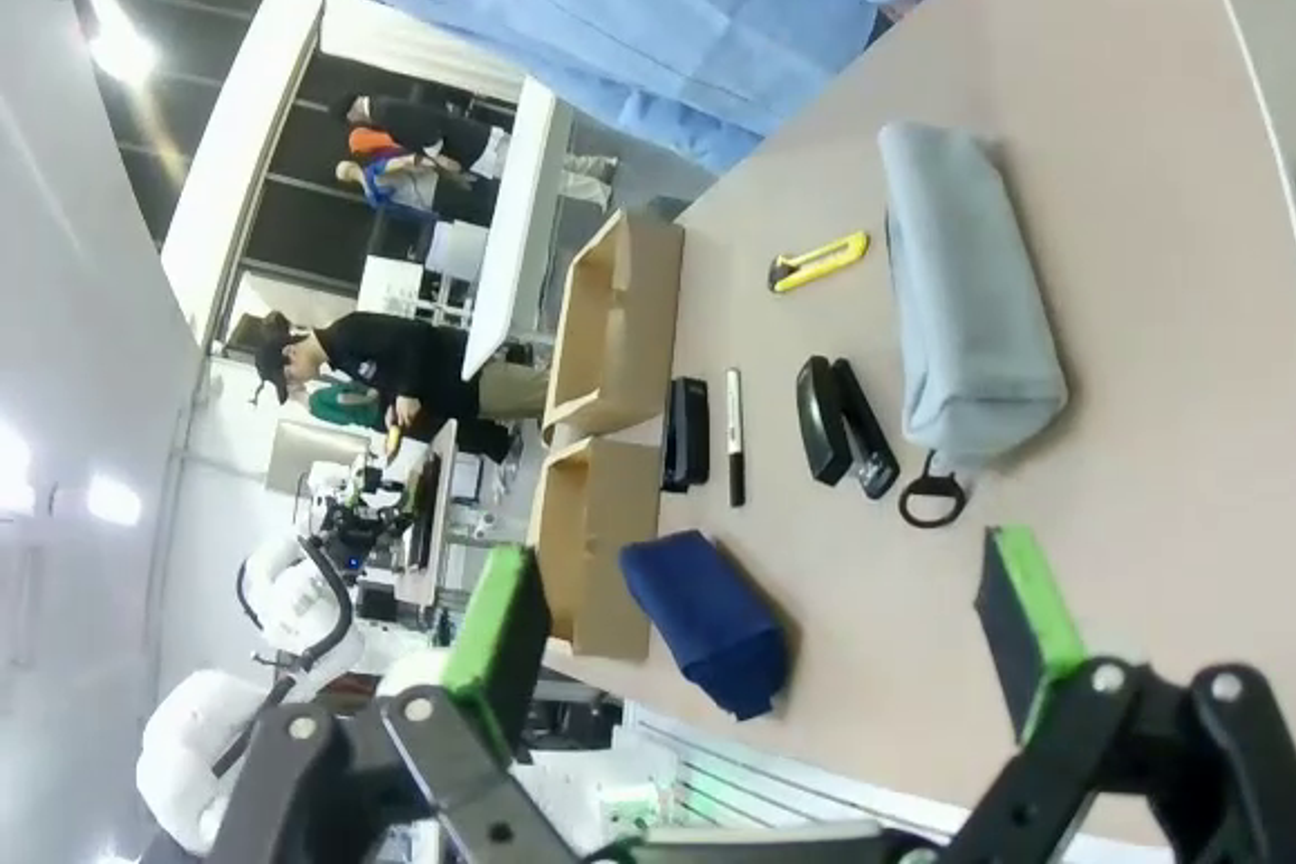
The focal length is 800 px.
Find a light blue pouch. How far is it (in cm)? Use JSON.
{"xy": [968, 294], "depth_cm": 41.5}
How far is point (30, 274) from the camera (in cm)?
226.4
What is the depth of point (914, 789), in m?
0.44
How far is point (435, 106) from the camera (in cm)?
537.6
